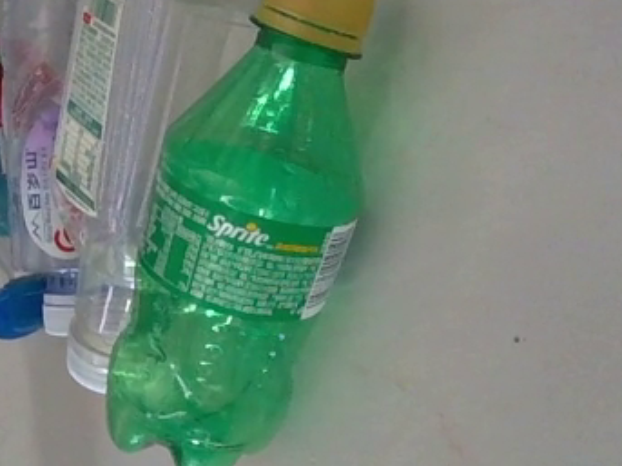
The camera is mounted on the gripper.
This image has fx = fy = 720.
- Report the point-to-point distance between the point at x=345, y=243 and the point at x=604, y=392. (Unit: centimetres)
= 8.1
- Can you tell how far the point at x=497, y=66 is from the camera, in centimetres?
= 19.1
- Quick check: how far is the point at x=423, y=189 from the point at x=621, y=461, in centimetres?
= 9.0
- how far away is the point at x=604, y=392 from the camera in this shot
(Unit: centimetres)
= 16.9
